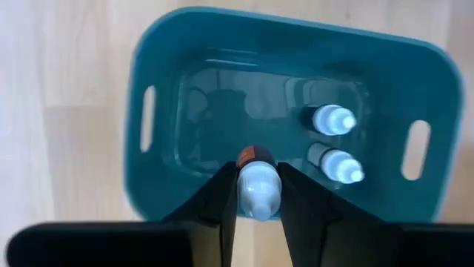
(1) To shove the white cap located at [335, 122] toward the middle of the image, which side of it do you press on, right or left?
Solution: Right
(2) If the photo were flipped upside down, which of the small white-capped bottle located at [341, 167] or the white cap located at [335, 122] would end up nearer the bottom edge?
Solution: The white cap
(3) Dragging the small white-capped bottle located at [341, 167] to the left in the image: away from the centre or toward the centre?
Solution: Toward the centre
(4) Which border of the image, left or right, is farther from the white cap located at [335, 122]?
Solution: Left
